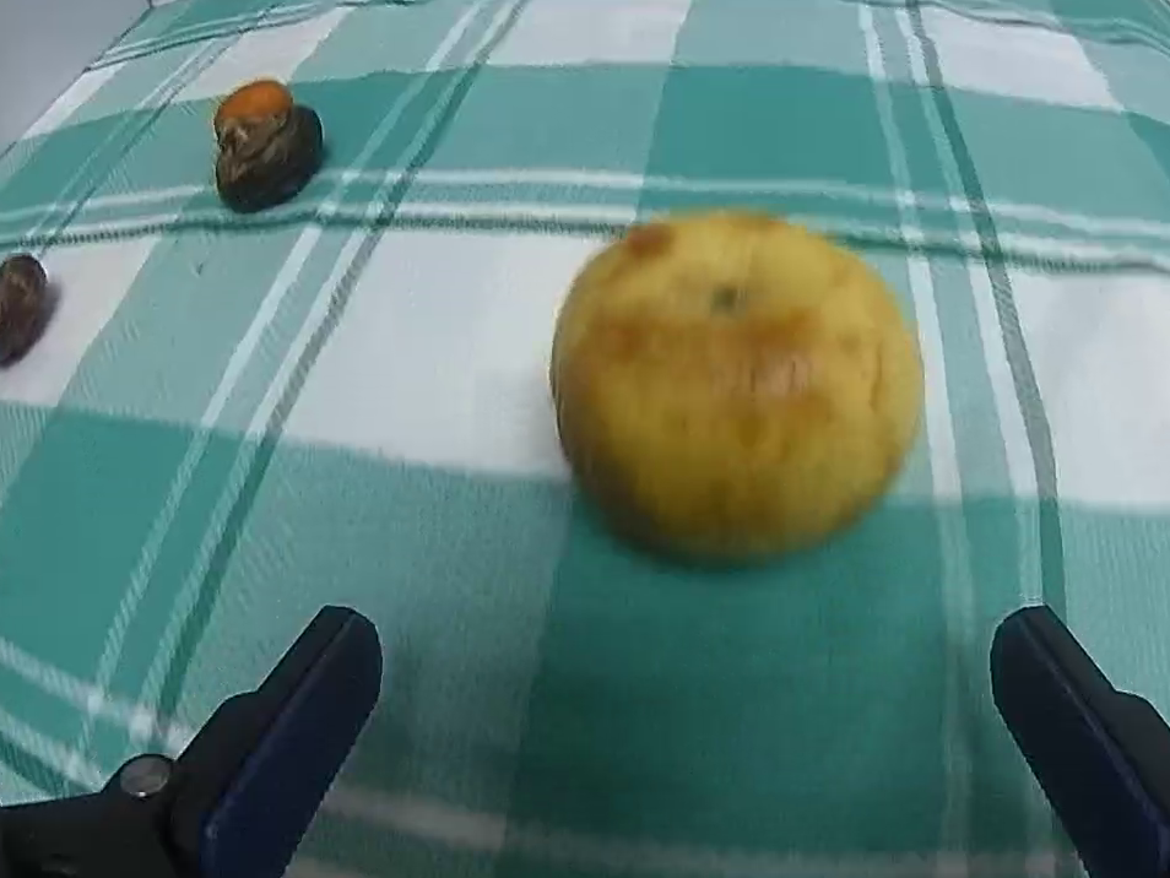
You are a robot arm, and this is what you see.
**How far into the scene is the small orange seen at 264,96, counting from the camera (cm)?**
23.3 cm

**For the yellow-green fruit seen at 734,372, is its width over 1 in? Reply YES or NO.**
YES

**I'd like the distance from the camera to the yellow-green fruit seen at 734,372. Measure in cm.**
10.7 cm

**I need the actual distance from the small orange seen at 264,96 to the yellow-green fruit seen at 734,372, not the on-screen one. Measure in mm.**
232 mm

